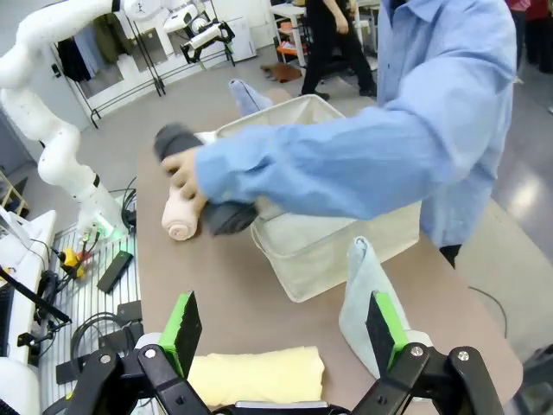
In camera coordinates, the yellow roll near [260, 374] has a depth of 41 centimetres.
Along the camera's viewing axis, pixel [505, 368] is 37 centimetres out.
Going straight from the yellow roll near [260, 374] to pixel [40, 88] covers 466 centimetres.
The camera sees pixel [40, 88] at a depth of 316 centimetres.
